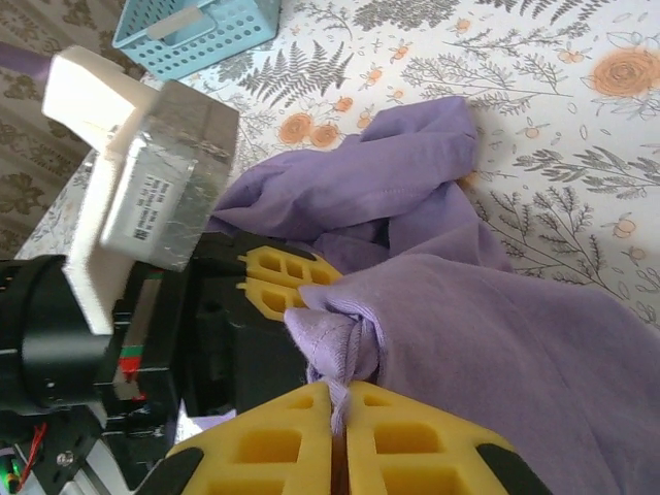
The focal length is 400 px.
The left/right gap between the gripper fingers and the flowered table cover @ [558, 76] measures 18.4 centimeters right.
The approach depth from the fingertips to the flowered table cover @ [558, 76] is about 28.0 centimeters.
To grasp the purple cloth @ [376, 188], the jaws have to slide right.
In the pointing direction, the distance still to close between the jaws and the purple cloth @ [376, 188] is 21.5 centimeters.
